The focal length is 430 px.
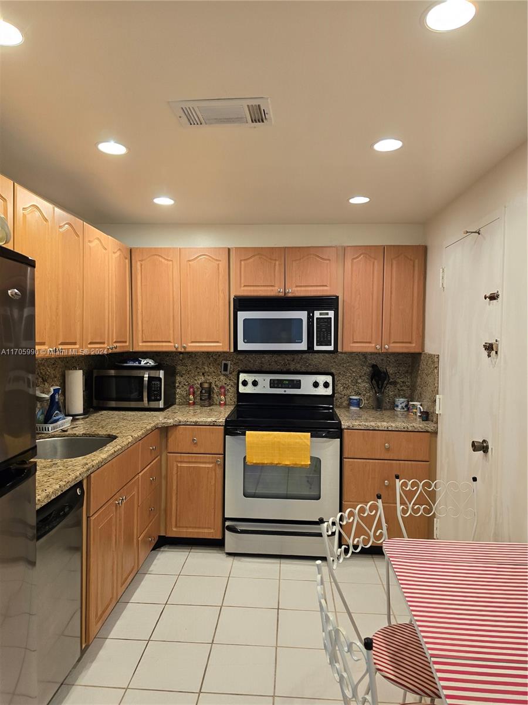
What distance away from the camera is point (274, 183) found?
2.41 meters

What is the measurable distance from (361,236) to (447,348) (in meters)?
1.16

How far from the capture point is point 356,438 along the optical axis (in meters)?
2.91

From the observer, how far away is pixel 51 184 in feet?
8.04

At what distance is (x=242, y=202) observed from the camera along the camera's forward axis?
2.77 metres

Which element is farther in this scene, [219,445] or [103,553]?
[219,445]

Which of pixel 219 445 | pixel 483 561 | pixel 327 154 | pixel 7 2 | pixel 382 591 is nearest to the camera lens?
pixel 7 2

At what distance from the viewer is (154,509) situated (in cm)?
288

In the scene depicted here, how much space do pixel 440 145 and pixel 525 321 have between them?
85cm

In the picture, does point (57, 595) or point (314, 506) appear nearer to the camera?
point (57, 595)

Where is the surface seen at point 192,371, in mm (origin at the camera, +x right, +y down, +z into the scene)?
(-604, 161, 3600)

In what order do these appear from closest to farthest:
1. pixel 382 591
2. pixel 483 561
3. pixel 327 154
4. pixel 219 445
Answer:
pixel 483 561
pixel 327 154
pixel 382 591
pixel 219 445

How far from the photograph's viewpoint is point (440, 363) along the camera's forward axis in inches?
109

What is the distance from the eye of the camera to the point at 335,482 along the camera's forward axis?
9.52 ft

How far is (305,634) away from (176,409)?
5.79 feet

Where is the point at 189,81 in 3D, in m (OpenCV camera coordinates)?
(-0.25, -0.90, 1.41)

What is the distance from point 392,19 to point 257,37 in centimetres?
37

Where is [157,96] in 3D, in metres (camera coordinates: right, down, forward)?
(-0.38, -0.90, 1.50)

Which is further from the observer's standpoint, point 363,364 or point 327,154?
point 363,364

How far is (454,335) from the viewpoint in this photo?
2539 mm

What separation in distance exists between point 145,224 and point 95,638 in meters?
2.75

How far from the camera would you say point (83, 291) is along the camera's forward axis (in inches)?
97.6

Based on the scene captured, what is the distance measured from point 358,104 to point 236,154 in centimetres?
65
